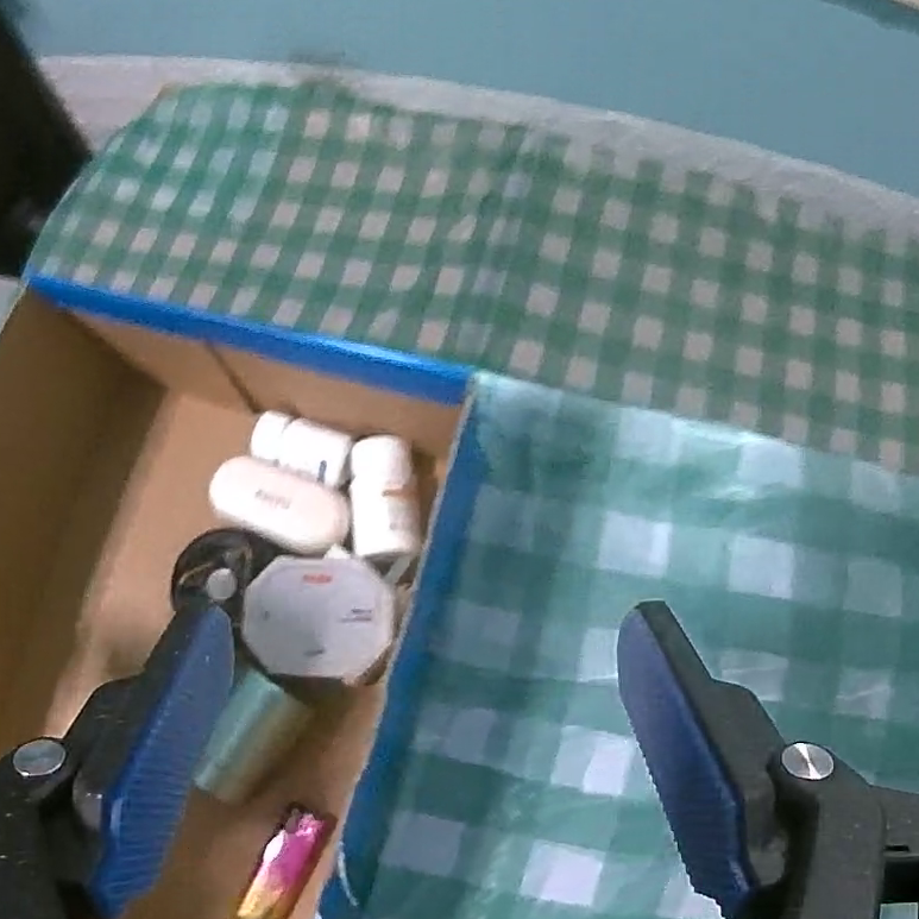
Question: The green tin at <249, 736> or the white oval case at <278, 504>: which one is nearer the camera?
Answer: The green tin.

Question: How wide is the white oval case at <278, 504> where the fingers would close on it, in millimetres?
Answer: 36 millimetres.

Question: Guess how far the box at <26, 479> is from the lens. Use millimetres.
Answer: 342 millimetres.

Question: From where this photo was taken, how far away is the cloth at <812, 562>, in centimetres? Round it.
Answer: 34 centimetres.

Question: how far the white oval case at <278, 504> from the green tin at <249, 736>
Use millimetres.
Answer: 111 millimetres.

